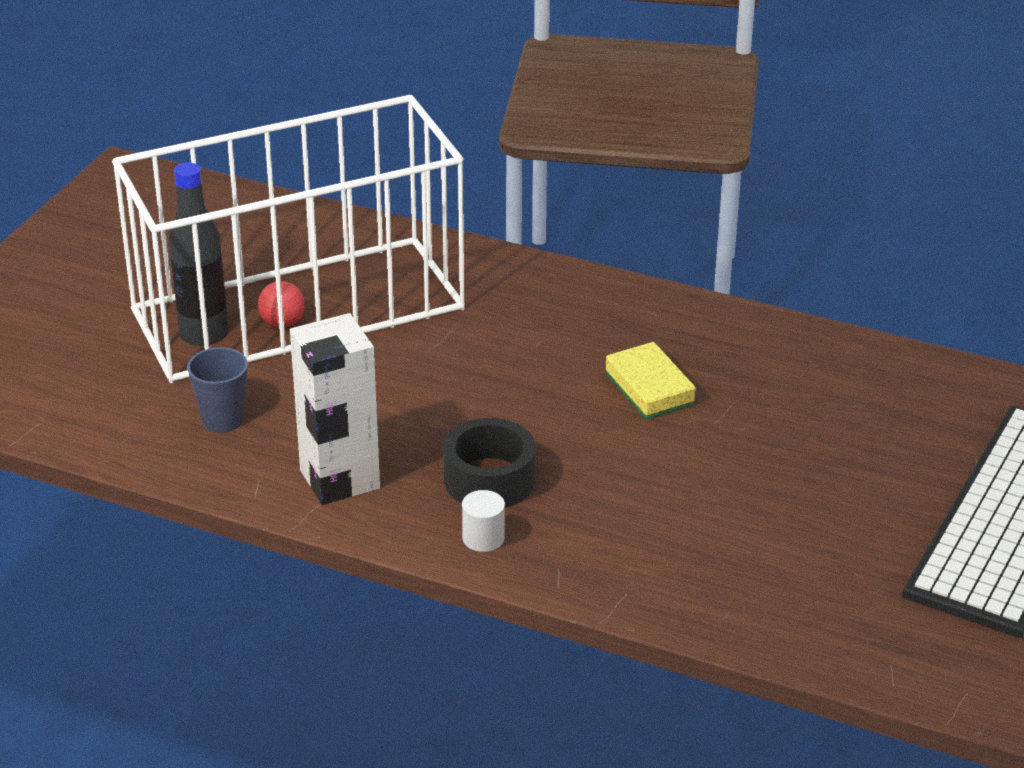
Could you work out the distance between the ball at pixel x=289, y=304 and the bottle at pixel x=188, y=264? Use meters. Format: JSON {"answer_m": 0.14}
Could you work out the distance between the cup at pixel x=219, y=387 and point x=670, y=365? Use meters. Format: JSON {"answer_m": 0.53}
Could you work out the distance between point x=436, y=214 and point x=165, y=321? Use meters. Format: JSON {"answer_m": 1.95}
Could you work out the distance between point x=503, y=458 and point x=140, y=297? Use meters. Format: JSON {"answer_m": 0.50}
